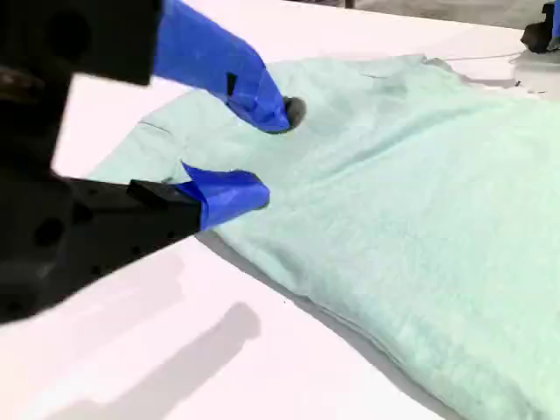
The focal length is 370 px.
[request] Could you estimate how far pixel x=268, y=357 is from the camera?
A) 12.7 cm
B) 23.4 cm
[reply] A
[request] I'm trying to tell which is farther from the camera, pixel x=328, y=384 or pixel x=239, y=287.
A) pixel x=239, y=287
B) pixel x=328, y=384
[reply] A
[request] Please tell me the depth of pixel x=143, y=287 as seen from the camera.
A) 14.9 cm
B) 30.7 cm
[reply] A
[request] Is pixel x=154, y=359 in excess of 30 cm from the lens?
A) Yes
B) No
[reply] B
[request] What depth does the camera see pixel x=218, y=311 at?
A) 7.9 cm
B) 14.0 cm
C) 4.4 cm
[reply] B
[request] Tell me the distance from the viewpoint to pixel x=126, y=368.
A) 12.6 cm
B) 26.1 cm
[reply] A
